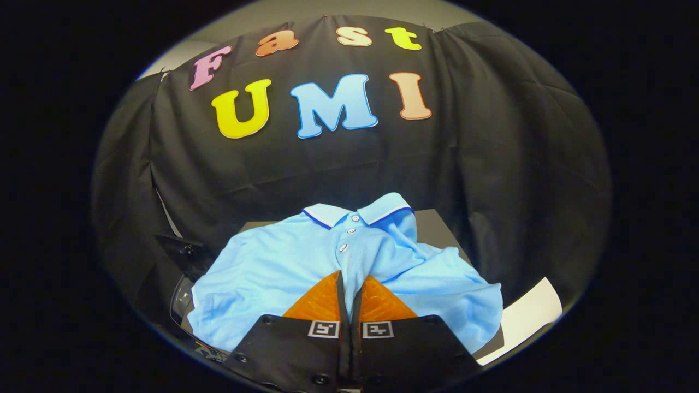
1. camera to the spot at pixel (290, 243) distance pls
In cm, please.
21.6
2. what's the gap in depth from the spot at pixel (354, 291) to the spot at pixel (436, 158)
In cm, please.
67.5
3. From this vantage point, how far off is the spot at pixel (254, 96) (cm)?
56.9
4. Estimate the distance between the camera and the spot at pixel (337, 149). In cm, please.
73.2
